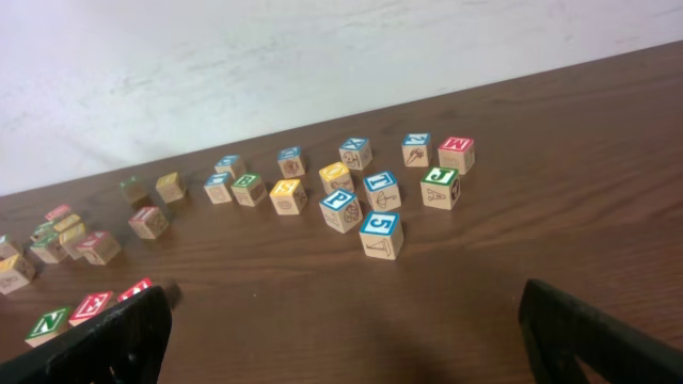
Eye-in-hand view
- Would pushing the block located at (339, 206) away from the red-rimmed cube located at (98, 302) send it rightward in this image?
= yes
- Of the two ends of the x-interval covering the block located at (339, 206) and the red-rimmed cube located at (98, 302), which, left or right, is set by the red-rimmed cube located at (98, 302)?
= left
